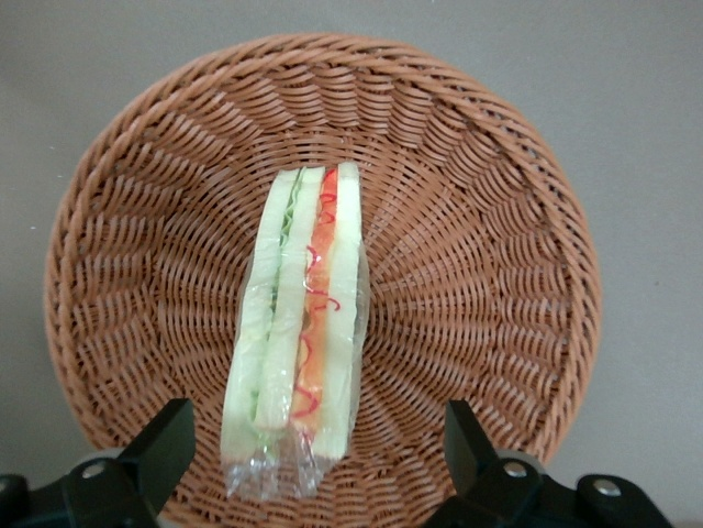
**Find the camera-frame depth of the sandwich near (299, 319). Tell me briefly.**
Around 17.6 cm.

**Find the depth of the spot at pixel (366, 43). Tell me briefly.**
Around 19.7 cm.

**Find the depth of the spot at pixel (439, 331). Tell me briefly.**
Around 26.9 cm.

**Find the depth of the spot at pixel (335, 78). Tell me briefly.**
Around 21.1 cm.

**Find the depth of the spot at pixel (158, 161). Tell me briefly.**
Around 22.6 cm.

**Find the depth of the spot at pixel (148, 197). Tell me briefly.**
Around 23.9 cm.

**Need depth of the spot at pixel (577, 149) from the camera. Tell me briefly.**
It's roughly 26.1 cm from the lens.

